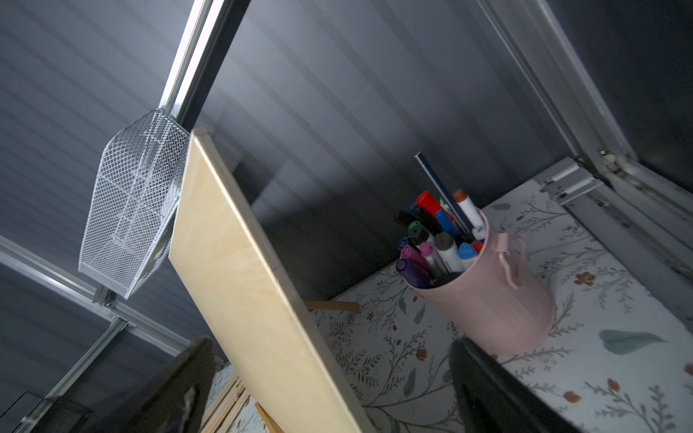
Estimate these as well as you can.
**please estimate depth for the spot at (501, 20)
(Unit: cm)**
Relative to the camera, the spot at (501, 20) sits at a depth of 25.6 cm.

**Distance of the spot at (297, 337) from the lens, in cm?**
The spot at (297, 337) appears at a camera distance of 13.0 cm.

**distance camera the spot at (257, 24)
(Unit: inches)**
The depth of the spot at (257, 24) is 12.2 in.

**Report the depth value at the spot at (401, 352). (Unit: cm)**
The spot at (401, 352) lies at roughly 32.8 cm from the camera.

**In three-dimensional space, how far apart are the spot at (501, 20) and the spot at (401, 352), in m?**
The Euclidean distance from the spot at (501, 20) to the spot at (401, 352) measures 0.383 m.

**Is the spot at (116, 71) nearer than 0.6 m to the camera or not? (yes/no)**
yes

